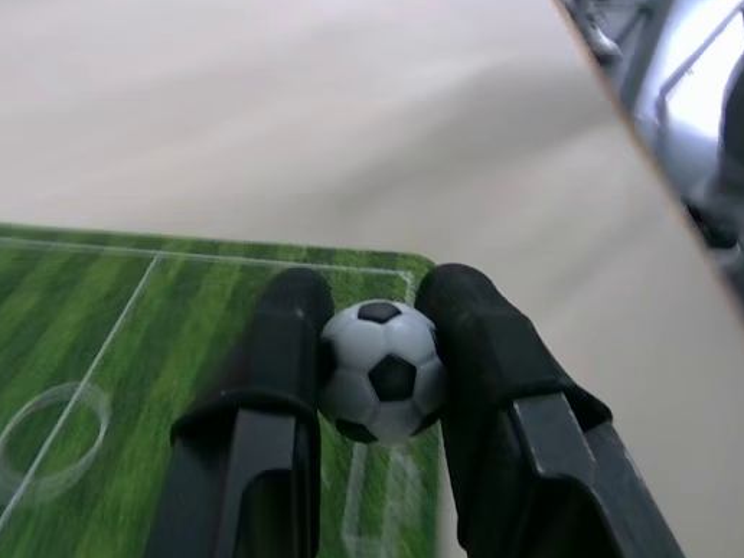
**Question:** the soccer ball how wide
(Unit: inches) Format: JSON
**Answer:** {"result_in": 0.6}

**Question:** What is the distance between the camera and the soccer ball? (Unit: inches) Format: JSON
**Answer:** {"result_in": 3.1}

